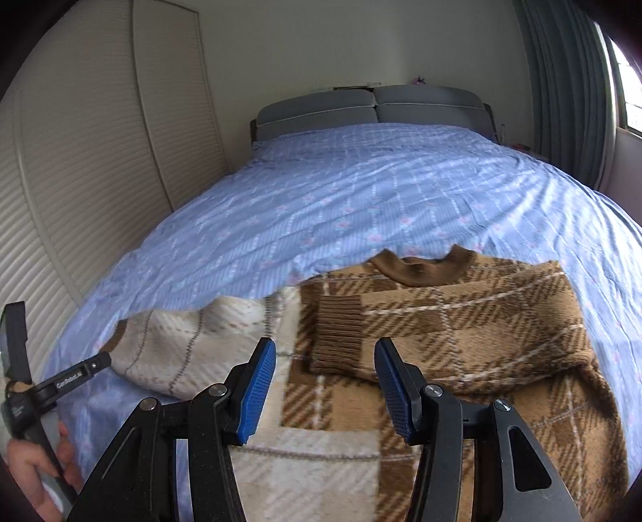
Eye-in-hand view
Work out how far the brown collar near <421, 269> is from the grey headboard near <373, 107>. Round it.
Roughly 170 centimeters.
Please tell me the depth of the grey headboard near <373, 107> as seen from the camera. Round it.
Roughly 145 centimeters.
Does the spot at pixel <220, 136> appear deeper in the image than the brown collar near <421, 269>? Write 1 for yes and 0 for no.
1
